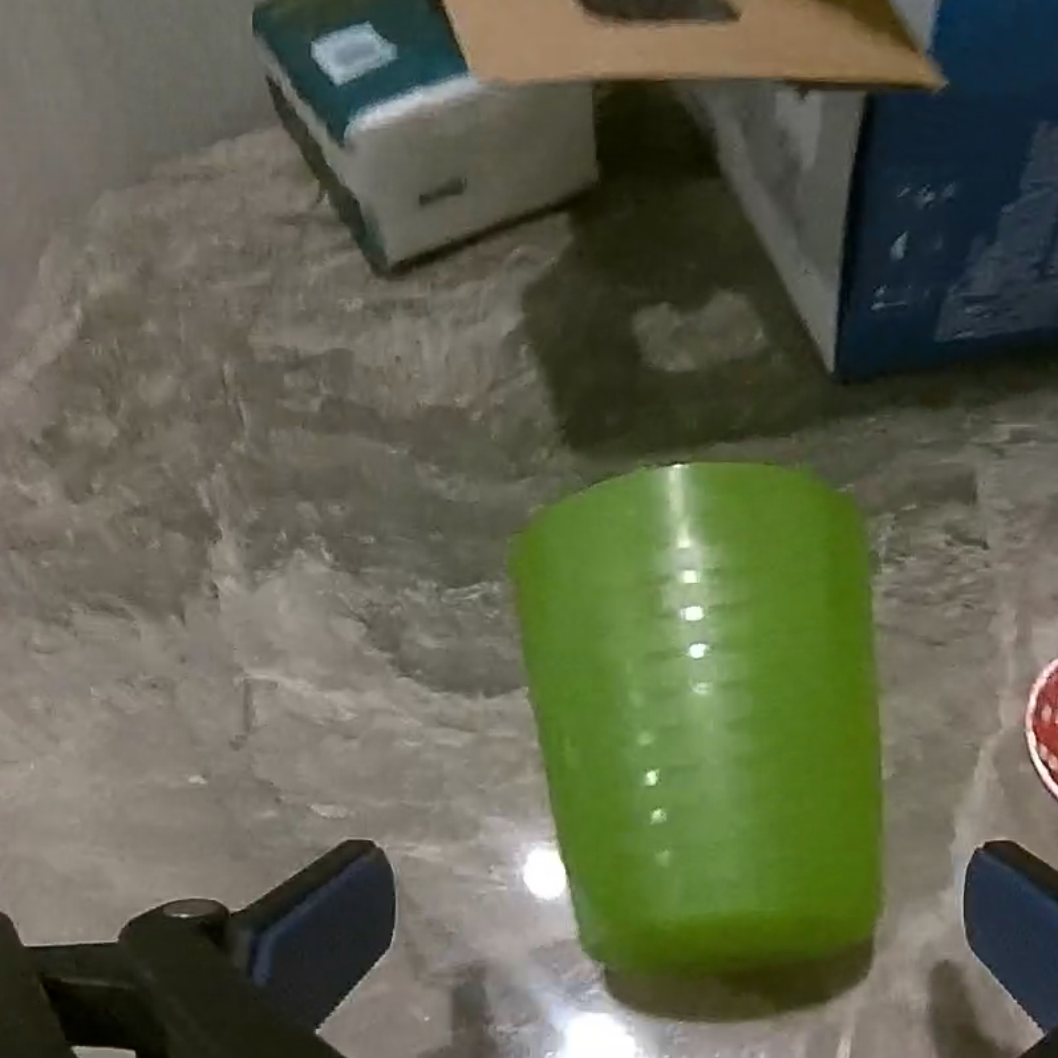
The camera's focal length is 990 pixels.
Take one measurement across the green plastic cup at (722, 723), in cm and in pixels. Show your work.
Real size ≈ 6.3 cm
Opposite edges: (537, 739), (879, 711)
Size in the image = √((879 − 537)² + (739 − 711)²) = 343 px
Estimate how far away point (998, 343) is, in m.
0.28
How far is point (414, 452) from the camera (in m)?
0.28
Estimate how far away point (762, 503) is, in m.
0.18
